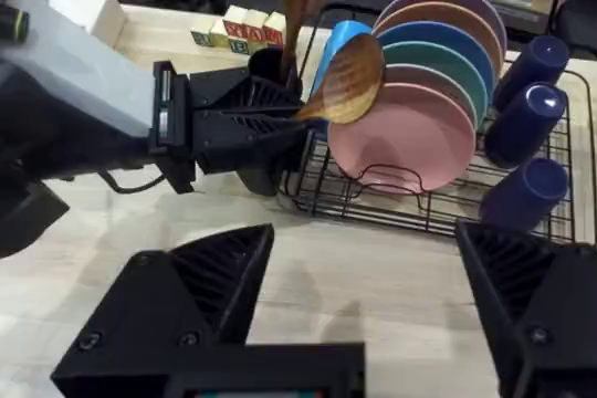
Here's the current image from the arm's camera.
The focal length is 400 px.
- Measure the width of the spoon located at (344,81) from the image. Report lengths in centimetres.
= 7
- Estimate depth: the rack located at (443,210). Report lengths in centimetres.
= 55
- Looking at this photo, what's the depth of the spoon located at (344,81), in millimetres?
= 330
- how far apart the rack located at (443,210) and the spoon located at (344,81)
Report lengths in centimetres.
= 28
